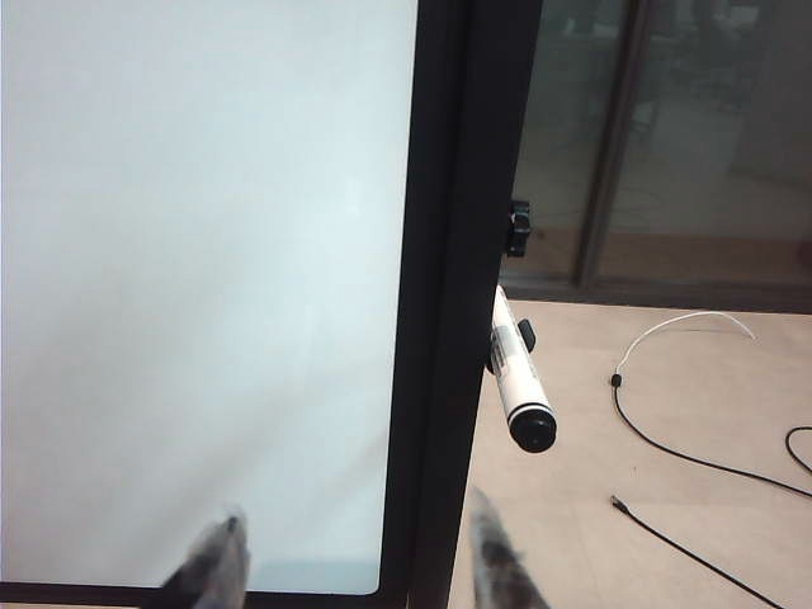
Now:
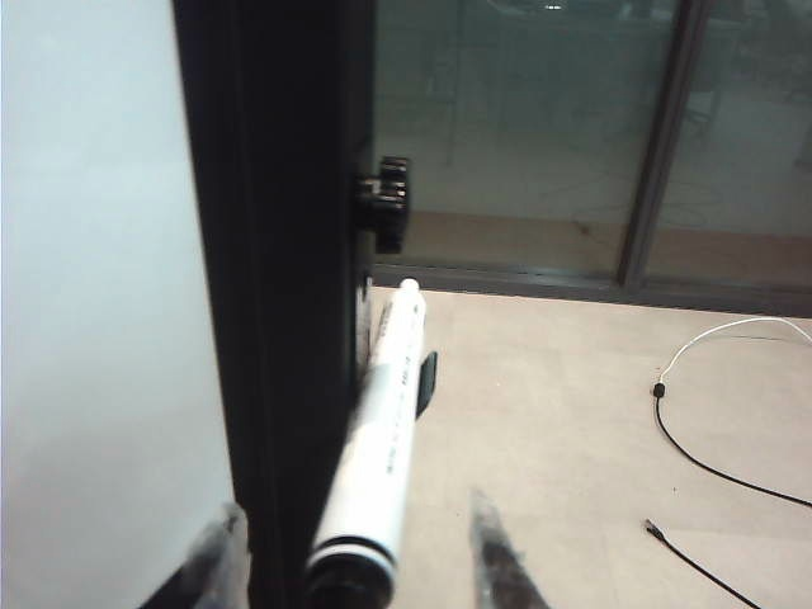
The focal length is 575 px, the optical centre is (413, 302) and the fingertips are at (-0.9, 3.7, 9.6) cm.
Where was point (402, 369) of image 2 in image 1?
[514, 329]
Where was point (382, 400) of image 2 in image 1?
[514, 344]
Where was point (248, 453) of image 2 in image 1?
[410, 387]
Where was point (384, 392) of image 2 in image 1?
[513, 340]
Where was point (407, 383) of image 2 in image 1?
[519, 336]
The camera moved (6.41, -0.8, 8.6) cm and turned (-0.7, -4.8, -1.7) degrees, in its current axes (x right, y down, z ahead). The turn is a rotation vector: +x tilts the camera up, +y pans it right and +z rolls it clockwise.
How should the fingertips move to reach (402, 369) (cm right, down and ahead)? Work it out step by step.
Match in image 1: (514, 329)
Lens distortion: small
With the camera's turn undone = (514, 329) rotated by (0.7, 4.8, 1.7) degrees = (564, 326)
Disparity in x = 564 − 402 = 162 px
Pixels from centre = 564 − 413 = 151 px
Depth = (focal length × move right − pixels from centre × move ahead) / disparity = (575 × 6.41 − 151 × 8.6) / 162 = (3685.75 − 1298.6) / 162 = 2387.15 / 162 = 14.7 cm
Right of the camera = (x − centre x) × depth / focal length = (402 − 413) × 14.7 / 575 = -0.3 cm
Down from the camera = (y − centre y) × depth / focal length = (369 − 302) × 14.7 / 575 = 1.7 cm
Offset = (right, down, depth) − fingertips = (-0.3, 1.7, 14.7) − (-0.9, 3.7, 9.6) = (0.6, -2.0, 5.1) cm
Between the fingers? no
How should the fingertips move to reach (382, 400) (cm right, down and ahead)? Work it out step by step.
Match in image 1: (514, 344)
Lens distortion: small
With the camera's turn undone = (514, 344) rotated by (0.7, 4.8, 1.7) degrees = (563, 341)
Disparity in x = 563 − 382 = 181 px
Pixels from centre = 563 − 413 = 150 px
Depth = (focal length × move right − pixels from centre × move ahead) / disparity = (575 × 6.41 − 150 × 8.6) / 181 = (3685.75 − 1290) / 181 = 2395.75 / 181 = 13.2 cm
Right of the camera = (x − centre x) × depth / focal length = (382 − 413) × 13.2 / 575 = -0.7 cm
Down from the camera = (y − centre y) × depth / focal length = (400 − 302) × 13.2 / 575 = 2.2 cm
Offset = (right, down, depth) − fingertips = (-0.7, 2.2, 13.2) − (-0.9, 3.7, 9.6) = (0.2, -1.5, 3.6) cm
Between the fingers? no
